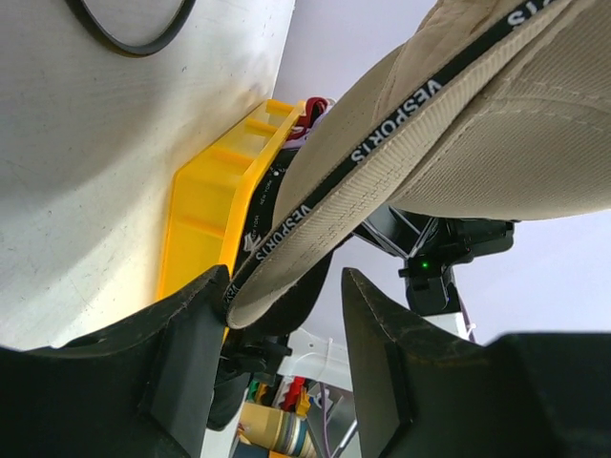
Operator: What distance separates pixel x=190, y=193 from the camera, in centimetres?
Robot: Roughly 28.9 cm
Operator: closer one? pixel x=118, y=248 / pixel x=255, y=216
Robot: Pixel x=118, y=248
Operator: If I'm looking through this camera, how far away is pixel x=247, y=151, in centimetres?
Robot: Roughly 34.4 cm
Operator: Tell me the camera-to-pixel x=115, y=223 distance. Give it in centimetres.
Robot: Roughly 21.9 cm
